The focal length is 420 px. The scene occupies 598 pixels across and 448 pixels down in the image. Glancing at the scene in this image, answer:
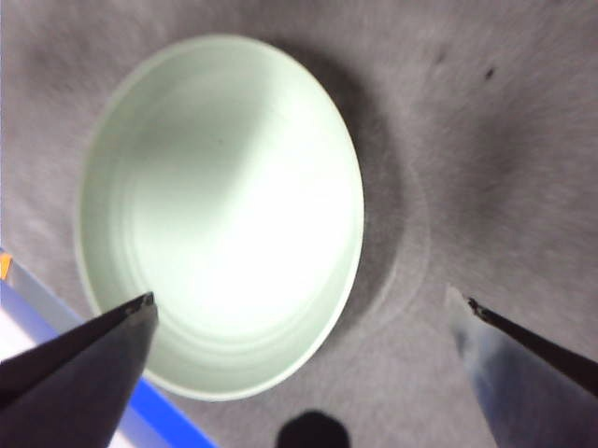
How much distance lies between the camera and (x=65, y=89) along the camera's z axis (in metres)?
0.326

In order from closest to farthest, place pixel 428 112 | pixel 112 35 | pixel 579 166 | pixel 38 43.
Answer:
pixel 579 166 → pixel 428 112 → pixel 112 35 → pixel 38 43

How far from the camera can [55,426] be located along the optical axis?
0.084 m

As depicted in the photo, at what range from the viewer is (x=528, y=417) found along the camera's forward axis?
3.79 inches

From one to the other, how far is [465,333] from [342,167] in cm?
10.4

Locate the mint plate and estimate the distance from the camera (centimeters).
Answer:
[225,206], 25.0 centimeters

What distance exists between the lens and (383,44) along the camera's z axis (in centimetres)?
21.6

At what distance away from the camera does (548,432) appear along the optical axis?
9.0cm

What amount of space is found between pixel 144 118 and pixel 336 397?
0.213 meters

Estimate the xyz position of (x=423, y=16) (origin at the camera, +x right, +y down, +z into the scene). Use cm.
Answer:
(5.7, -10.1, 20.7)

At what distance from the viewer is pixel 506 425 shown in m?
0.104

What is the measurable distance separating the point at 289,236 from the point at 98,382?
0.460 feet

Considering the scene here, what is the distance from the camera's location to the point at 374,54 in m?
0.218

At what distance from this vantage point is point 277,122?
0.233 meters

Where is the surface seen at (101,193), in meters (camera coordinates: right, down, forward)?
(-0.137, -0.019, 0.283)

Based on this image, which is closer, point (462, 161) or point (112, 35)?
point (462, 161)

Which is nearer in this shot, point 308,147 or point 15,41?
point 308,147

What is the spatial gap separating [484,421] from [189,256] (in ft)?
0.599
